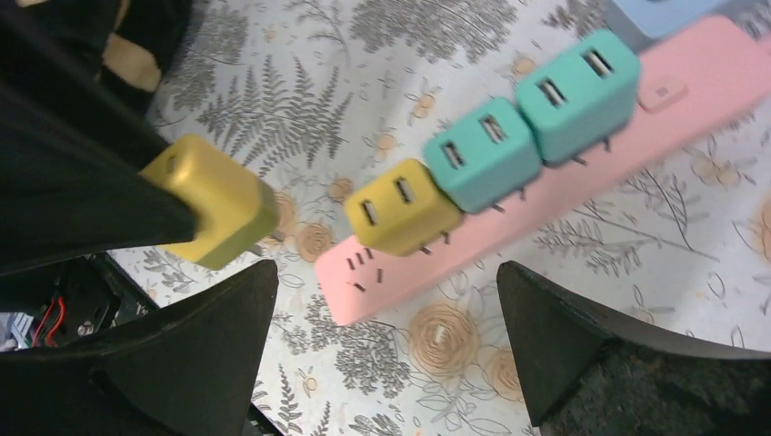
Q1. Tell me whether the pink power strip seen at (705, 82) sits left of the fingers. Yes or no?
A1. no

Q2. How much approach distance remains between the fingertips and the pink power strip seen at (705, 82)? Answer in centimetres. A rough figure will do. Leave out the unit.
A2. 7

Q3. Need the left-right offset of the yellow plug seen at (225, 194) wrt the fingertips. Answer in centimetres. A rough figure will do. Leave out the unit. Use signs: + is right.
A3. -6

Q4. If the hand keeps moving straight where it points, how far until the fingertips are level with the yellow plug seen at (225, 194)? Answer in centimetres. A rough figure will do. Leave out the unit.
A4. 2

